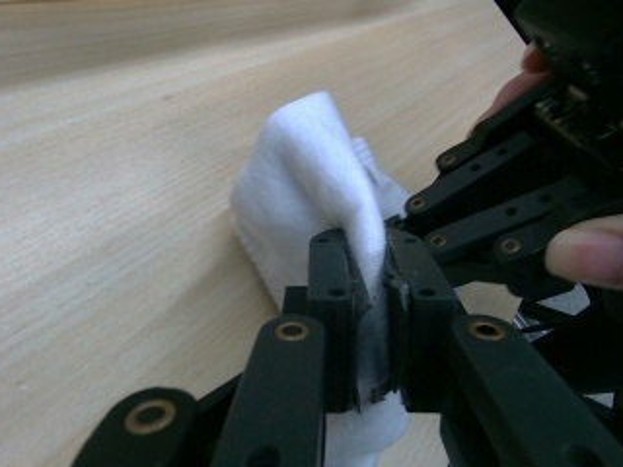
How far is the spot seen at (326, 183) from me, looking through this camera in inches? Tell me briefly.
4.0 inches from the camera.
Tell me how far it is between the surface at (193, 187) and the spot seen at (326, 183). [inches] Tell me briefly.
Approximately 3.0 inches.
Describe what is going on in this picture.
A black gripper is pinching a folded piece of soft white fabric over a pale wood-grain surface. Another black jointed mechanism reaches in from the right, and a person's fingers are holding it.
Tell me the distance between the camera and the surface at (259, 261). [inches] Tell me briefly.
About 6.0 inches.
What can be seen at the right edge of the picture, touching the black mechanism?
Parts of a person's fingers are there.
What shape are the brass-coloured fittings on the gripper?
They are round rings with a hole in the middle.
